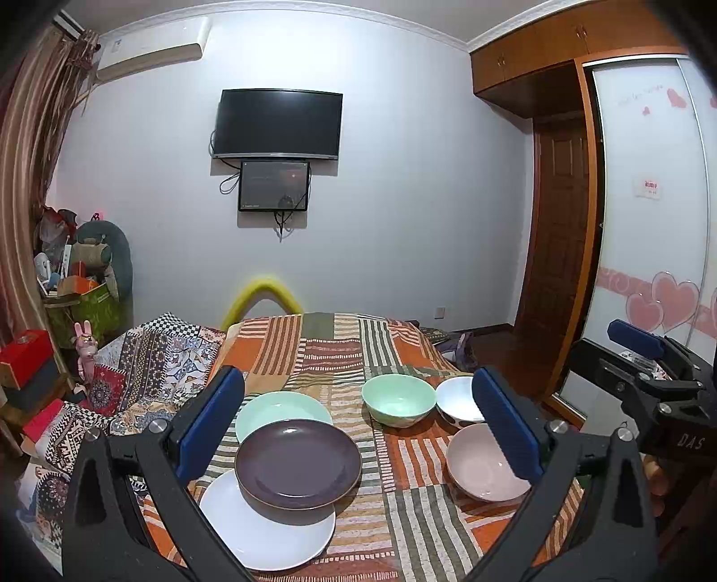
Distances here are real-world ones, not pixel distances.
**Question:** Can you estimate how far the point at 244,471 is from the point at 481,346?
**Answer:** About 2.14 m

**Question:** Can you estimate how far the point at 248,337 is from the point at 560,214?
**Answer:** About 2.27 m

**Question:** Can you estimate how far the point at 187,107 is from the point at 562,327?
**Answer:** About 3.04 m

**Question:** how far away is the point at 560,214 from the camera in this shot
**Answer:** About 1.70 m

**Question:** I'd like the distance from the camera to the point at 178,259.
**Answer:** About 1.39 m

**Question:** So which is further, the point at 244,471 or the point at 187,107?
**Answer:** The point at 187,107

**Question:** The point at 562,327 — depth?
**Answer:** About 1.71 m

